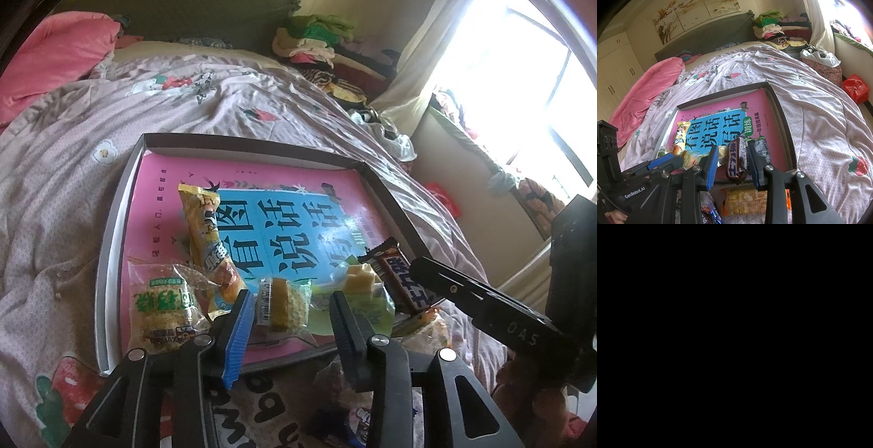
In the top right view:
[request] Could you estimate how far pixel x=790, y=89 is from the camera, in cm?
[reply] Approximately 25 cm
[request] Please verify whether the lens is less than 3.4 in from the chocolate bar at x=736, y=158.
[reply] No
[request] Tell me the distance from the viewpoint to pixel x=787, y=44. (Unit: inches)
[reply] Approximately 39 in
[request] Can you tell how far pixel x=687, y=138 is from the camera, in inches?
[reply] Approximately 10 in
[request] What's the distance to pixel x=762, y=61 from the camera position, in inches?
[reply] Approximately 18 in
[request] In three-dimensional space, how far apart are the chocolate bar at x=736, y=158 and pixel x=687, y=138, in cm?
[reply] Approximately 17 cm
